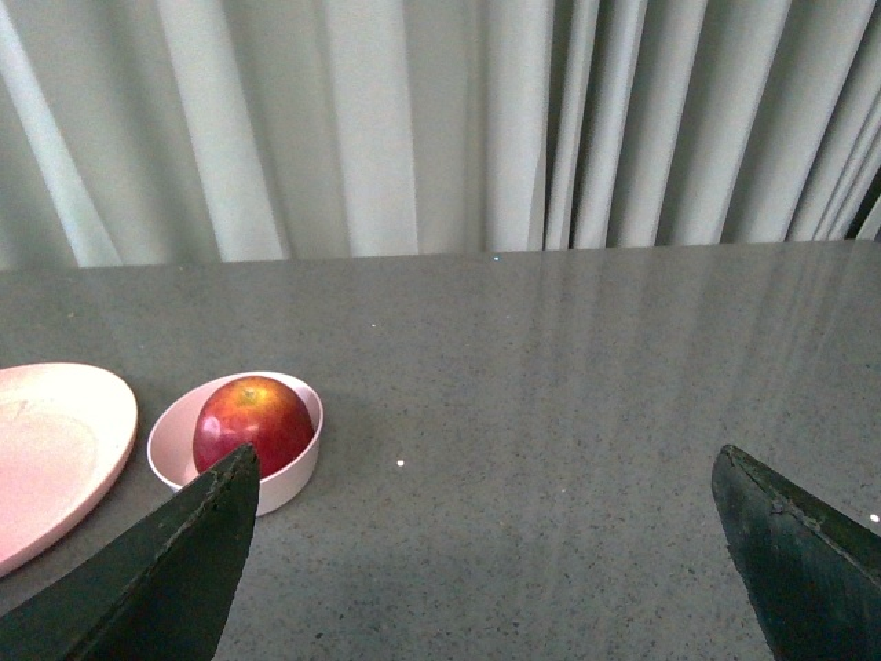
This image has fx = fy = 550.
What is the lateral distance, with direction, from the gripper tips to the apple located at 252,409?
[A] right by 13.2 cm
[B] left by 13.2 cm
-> [B]
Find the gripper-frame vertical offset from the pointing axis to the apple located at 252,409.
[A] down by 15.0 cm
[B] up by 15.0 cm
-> [A]
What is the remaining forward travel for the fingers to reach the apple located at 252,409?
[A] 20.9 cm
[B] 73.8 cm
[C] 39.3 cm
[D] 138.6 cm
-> [A]
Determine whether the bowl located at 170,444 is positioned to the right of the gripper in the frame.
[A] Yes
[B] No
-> [B]
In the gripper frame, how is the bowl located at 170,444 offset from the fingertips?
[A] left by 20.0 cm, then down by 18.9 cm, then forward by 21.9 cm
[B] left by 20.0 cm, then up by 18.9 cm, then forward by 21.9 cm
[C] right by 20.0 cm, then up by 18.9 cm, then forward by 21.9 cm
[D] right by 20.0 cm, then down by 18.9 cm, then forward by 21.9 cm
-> [A]
